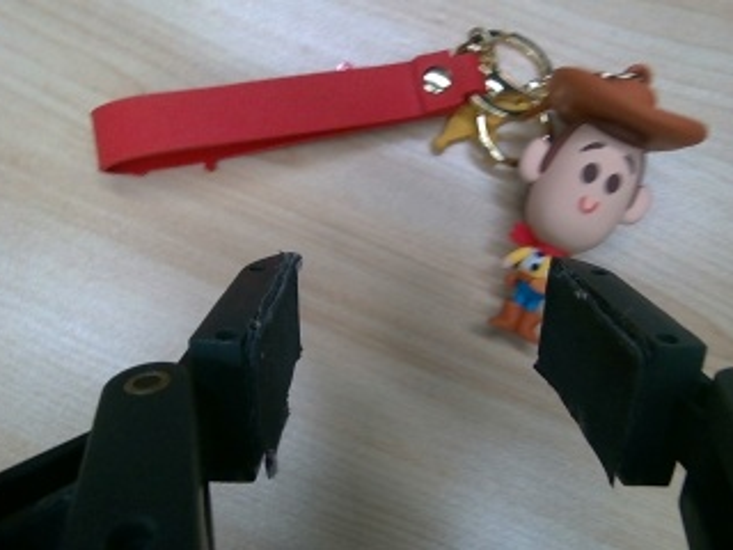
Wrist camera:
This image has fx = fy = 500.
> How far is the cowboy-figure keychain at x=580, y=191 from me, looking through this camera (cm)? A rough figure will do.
12
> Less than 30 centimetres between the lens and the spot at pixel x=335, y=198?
yes
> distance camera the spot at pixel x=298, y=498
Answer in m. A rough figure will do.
0.14
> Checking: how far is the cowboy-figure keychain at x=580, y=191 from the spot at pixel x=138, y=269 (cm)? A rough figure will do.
12
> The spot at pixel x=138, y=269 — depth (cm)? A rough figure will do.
14
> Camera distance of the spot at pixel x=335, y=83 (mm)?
136
